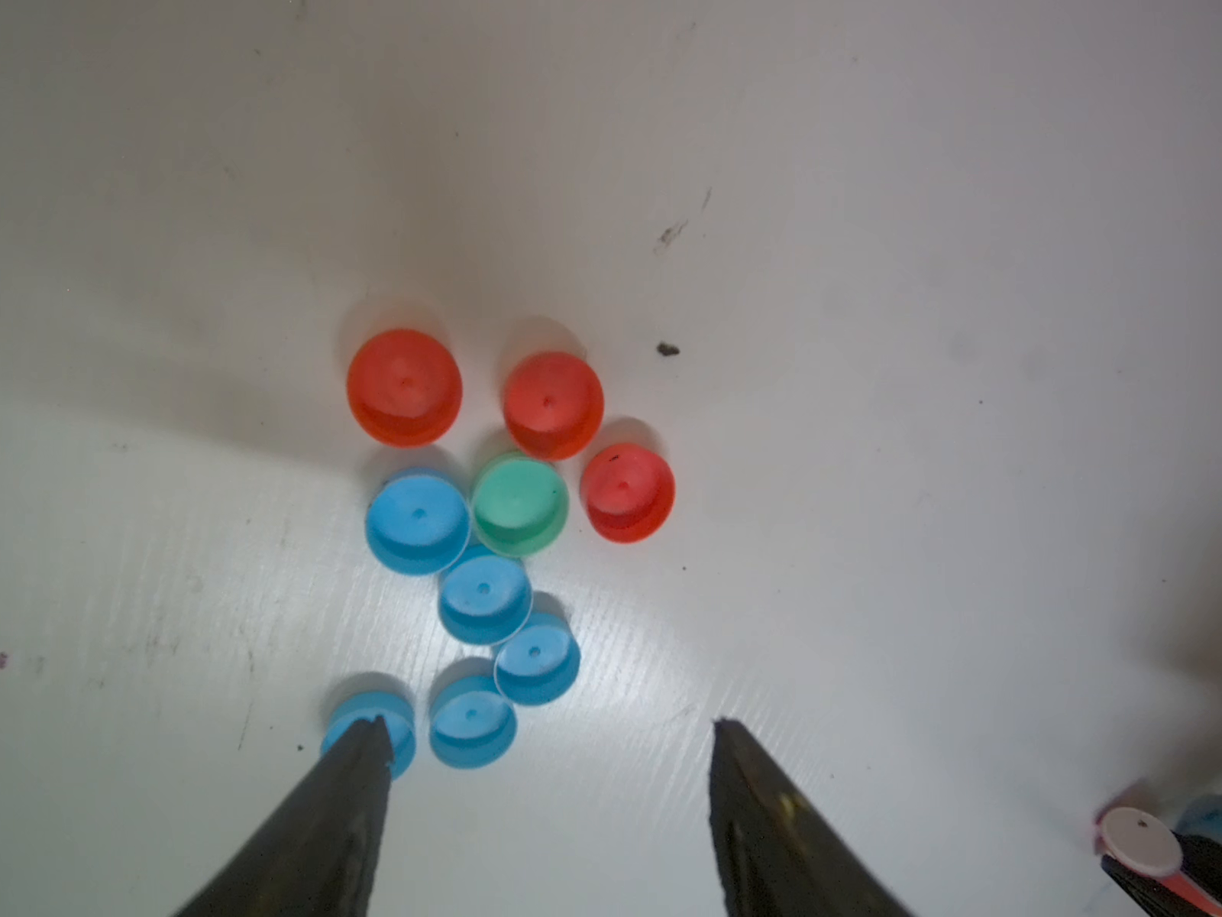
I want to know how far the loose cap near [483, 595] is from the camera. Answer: Approximately 14.5cm.
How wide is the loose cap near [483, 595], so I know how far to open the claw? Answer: Around 2.6cm, I'd say.
